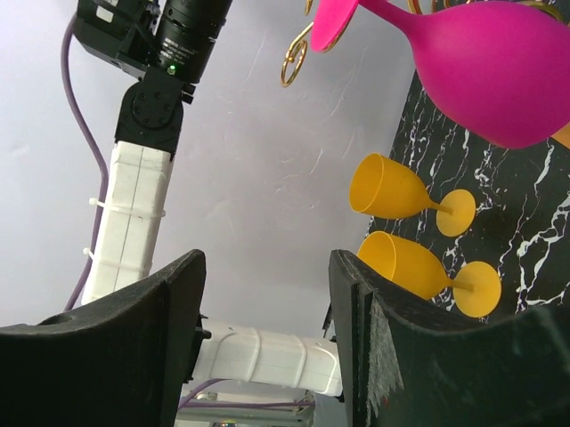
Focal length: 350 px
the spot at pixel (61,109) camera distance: 59.6 centimeters
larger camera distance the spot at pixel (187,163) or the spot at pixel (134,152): the spot at pixel (187,163)
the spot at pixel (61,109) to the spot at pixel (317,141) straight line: 47.1 centimeters
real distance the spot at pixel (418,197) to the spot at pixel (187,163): 42.1 centimeters
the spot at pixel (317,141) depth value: 73.1 centimeters
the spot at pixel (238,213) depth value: 70.9 centimeters
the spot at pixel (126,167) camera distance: 35.0 centimeters
